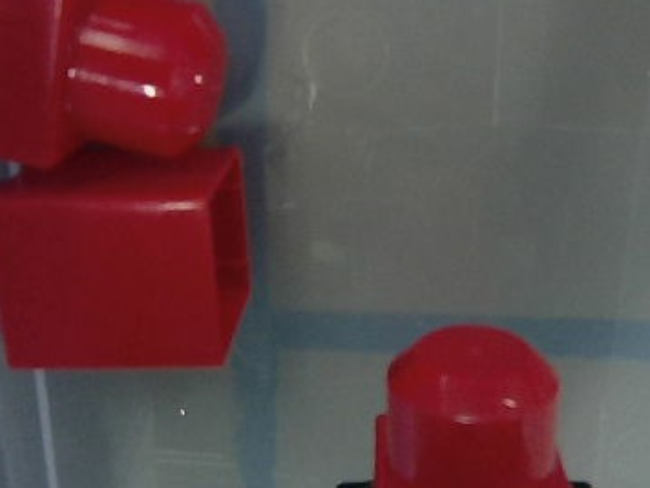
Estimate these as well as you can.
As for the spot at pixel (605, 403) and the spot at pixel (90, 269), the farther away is the spot at pixel (605, 403).
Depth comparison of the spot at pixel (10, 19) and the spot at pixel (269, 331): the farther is the spot at pixel (269, 331).
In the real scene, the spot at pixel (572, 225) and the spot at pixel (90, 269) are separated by 10cm, point to point.
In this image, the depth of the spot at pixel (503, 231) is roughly 18cm.
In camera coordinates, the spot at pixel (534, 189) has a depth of 17cm.
